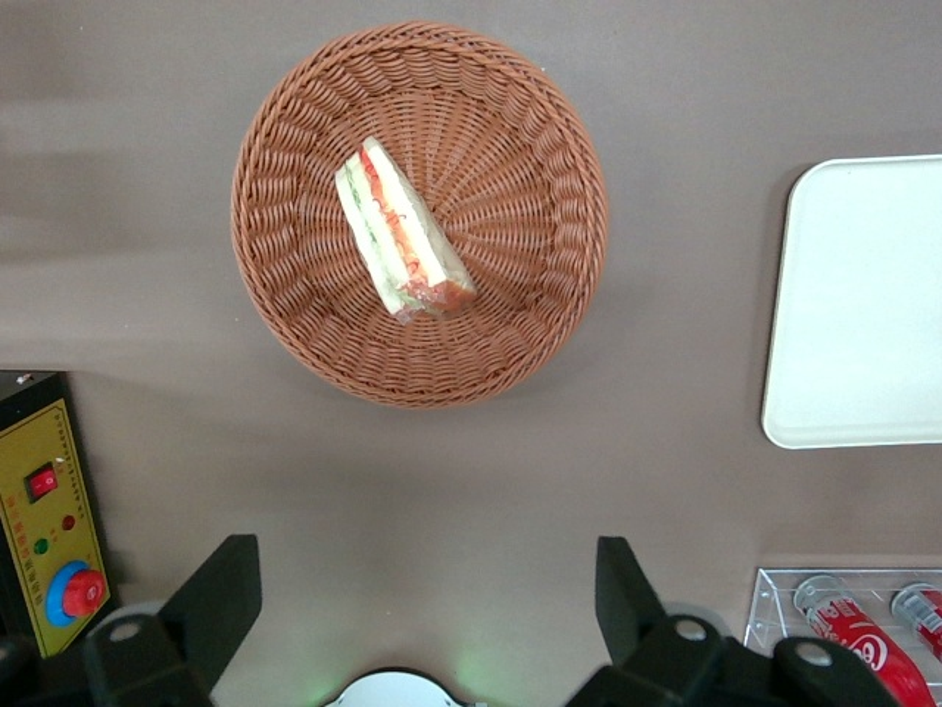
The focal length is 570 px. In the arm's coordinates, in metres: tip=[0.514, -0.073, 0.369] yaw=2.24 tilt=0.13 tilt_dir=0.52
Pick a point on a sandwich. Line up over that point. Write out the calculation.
Sandwich: at (417, 271)
Spot straight below the gripper: (466, 304)
Offset right in the image ≈ -0.029 m
Offset up in the image ≈ 0.044 m
Image right, in the arm's axes = (cos(yaw), sin(yaw)) = (cos(2.24), sin(2.24)) = (-0.620, 0.784)
Image up, in the arm's axes = (-sin(yaw), cos(yaw)) = (-0.784, -0.620)
Move = offset right × image right + offset up × image up = -0.029 × (-0.620, 0.784) + 0.044 × (-0.784, -0.620) = (-0.017, -0.050) m
Goal = tip + move = (0.514, -0.073) + (-0.017, -0.050) = (0.497, -0.123) m
Length of the move = √((-0.017)² + (-0.050)²) = 0.053 m
Lined up to begin with (within 0.02 m)? 0.053 ≥ 0.02, so no
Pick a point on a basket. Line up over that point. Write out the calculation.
Basket: at (489, 140)
Spot straight below the gripper: (466, 304)
Offset right in the image ≈ 0.020 m
Offset up in the image ≈ 0.133 m
Image right, in the arm's axes = (cos(yaw), sin(yaw)) = (cos(2.24), sin(2.24)) = (-0.620, 0.784)
Image up, in the arm's axes = (-sin(yaw), cos(yaw)) = (-0.784, -0.620)
Move = offset right × image right + offset up × image up = 0.020 × (-0.620, 0.784) + 0.133 × (-0.784, -0.620) = (-0.117, -0.067) m
Goal = tip + move = (0.514, -0.073) + (-0.117, -0.067) = (0.397, -0.140) m
Length of the move = √((-0.117)² + (-0.067)²) = 0.135 m
Lined up to begin with (within 0.02 m)? 0.135 ≥ 0.02, so no
